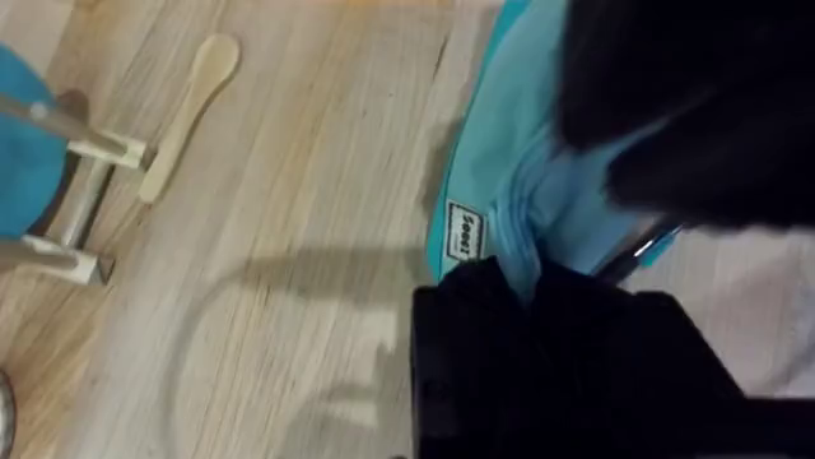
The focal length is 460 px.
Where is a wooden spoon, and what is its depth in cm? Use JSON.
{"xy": [187, 115], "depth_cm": 27.5}
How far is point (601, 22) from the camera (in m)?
0.083
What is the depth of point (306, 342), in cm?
25.6
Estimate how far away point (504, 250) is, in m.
0.160
